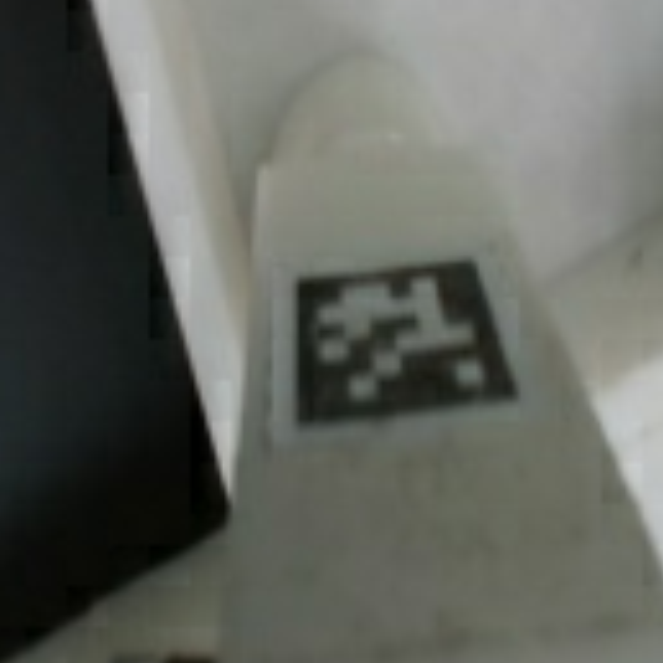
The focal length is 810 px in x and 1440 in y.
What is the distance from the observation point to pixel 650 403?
12.3 cm

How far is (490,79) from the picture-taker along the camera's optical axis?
0.446ft

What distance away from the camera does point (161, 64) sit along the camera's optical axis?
0.11 m

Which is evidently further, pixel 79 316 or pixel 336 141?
pixel 79 316

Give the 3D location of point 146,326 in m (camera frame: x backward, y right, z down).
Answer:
(-0.144, -0.032, -0.001)

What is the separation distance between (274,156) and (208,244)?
24 mm

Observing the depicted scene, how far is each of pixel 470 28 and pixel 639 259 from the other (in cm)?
3.7

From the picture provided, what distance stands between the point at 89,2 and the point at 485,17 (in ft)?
0.21

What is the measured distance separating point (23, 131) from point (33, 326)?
0.02 m

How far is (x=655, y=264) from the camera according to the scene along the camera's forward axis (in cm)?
13.5

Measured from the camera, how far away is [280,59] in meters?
0.13

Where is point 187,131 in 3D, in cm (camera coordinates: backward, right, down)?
(-11.1, -2.0, -1.5)

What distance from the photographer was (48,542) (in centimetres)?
15.2

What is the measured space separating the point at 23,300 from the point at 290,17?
0.175ft

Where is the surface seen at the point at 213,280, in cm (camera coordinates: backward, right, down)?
(-11.2, -1.6, -0.4)

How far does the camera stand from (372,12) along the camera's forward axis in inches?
5.21

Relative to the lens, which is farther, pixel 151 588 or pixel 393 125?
pixel 151 588

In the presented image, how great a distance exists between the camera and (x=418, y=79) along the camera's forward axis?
135mm

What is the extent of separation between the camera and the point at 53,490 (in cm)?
15.0

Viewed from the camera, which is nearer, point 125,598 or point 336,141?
point 336,141
